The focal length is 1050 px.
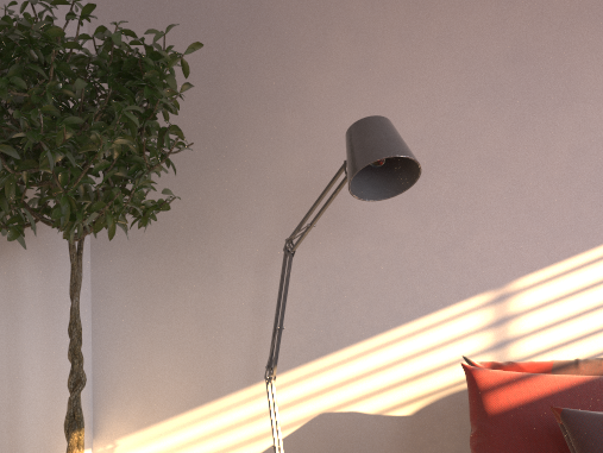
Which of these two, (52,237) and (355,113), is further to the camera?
(52,237)

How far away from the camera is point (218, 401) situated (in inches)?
141

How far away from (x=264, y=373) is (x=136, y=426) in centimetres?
55

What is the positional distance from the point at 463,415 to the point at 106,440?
1336mm

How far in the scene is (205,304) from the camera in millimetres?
3625

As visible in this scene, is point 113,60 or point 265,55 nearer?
point 113,60

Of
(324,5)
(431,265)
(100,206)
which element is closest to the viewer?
(100,206)

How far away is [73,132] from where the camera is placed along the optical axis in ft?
9.21

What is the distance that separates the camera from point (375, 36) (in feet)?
11.2

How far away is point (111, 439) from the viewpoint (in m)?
3.76

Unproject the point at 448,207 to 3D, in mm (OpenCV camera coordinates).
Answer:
(456, -59, 3271)

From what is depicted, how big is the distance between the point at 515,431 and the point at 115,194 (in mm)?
1311

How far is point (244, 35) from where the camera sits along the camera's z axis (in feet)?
11.9

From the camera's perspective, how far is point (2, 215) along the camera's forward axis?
3.09 m

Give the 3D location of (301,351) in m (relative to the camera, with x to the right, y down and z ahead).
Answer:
(0.00, 0.41, 3.45)

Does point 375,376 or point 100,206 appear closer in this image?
point 100,206

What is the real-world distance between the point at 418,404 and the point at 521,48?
3.71 feet

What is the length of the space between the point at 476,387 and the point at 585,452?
0.42m

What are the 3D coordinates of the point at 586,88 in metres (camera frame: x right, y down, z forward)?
(0.84, -0.40, 3.11)

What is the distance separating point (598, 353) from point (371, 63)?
3.81 ft

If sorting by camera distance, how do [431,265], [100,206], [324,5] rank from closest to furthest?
1. [100,206]
2. [431,265]
3. [324,5]

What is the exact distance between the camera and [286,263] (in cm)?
320

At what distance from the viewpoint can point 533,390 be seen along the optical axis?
255 centimetres
